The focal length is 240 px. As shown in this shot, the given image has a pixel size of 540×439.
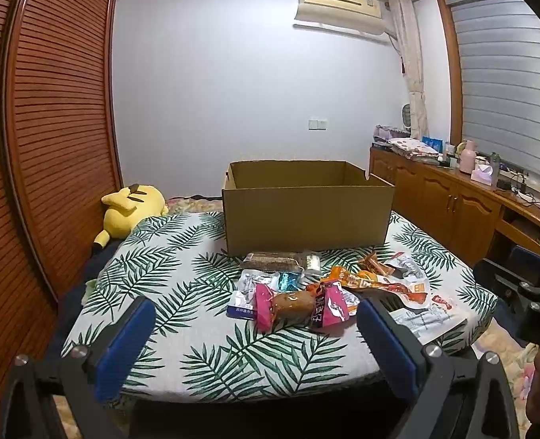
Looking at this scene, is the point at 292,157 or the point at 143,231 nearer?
the point at 143,231

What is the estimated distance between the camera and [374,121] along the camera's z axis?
2.189 meters

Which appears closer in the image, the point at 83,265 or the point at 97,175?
the point at 83,265

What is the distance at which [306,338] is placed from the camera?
0.843 feet

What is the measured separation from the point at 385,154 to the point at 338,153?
0.464 m

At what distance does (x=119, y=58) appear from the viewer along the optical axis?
1.551 meters

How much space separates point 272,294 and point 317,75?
2.221 metres

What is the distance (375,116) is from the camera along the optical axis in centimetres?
216.7

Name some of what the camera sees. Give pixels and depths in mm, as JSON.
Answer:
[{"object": "pink-wrapped brown roll", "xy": [293, 305], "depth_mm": 271}, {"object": "leaf-patterned cloth", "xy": [180, 283], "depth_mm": 347}, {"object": "cardboard box", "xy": [309, 219], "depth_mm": 404}, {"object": "white pouch", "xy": [245, 296], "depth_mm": 308}]

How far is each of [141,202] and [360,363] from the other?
1.110 metres

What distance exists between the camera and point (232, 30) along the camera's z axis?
5.451 feet

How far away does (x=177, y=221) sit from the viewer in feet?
1.826

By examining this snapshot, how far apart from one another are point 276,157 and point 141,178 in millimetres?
1284

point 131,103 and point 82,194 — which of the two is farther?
point 131,103

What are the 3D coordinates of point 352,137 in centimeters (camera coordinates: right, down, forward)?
(81.9, -80.9, 222.9)

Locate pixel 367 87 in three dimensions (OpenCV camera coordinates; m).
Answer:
(0.976, -1.315, 2.036)

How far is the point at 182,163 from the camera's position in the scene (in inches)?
81.82

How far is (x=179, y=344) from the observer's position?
0.240 metres
